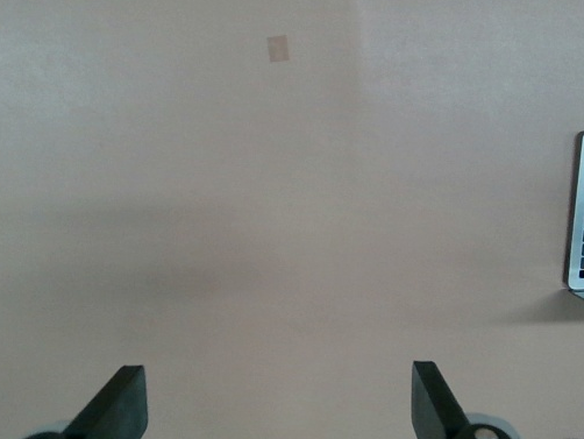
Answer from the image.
Which is closer: the surface at x=196, y=373, the surface at x=436, y=97?
The surface at x=436, y=97
camera to the surface at x=43, y=124 distance pls
Roughly is fine.
566 mm
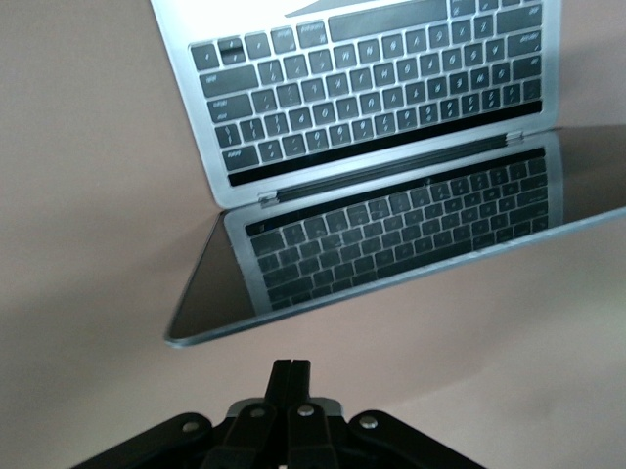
Which is closer: the surface at x=342, y=76, the surface at x=462, y=330?
The surface at x=342, y=76
camera to the laptop seen at x=372, y=97 distance pls
Roughly is fine.
297 mm
